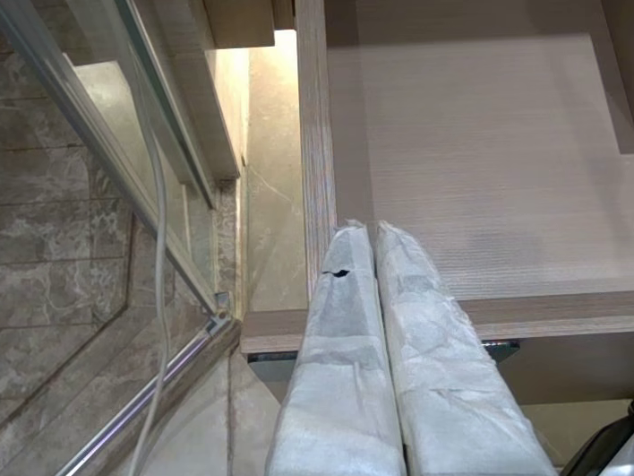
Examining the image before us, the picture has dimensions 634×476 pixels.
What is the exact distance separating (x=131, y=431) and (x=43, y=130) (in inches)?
16.68

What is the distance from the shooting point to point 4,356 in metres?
0.638

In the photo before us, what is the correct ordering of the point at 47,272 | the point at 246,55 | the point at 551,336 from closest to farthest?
the point at 551,336, the point at 47,272, the point at 246,55

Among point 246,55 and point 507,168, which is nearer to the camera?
point 507,168

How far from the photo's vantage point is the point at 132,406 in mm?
599

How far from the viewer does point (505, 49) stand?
50.5 centimetres

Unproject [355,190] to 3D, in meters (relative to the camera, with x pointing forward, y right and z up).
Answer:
(0.448, 0.027, 0.035)

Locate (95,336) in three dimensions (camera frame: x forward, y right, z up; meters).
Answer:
(0.650, -0.253, -0.113)

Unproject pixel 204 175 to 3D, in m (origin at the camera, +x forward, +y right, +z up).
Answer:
(0.658, -0.129, 0.068)

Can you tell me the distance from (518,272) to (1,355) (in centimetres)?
55.5

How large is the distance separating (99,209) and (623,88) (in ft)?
1.920

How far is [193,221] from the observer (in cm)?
63.2

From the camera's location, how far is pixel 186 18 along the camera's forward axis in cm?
47.7

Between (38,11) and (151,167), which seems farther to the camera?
(151,167)

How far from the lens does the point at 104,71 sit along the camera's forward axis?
1.182ft

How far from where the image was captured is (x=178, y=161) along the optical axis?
561 mm

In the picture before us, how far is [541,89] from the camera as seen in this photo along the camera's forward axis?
19.22 inches

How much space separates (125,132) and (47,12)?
0.115 metres

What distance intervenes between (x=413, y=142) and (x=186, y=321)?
33.0 centimetres

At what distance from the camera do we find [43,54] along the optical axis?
0.265 m

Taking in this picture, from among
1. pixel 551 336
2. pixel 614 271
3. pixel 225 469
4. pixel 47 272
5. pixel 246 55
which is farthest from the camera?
pixel 246 55

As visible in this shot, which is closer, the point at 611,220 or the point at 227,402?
the point at 611,220

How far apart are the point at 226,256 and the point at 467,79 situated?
1.107 ft
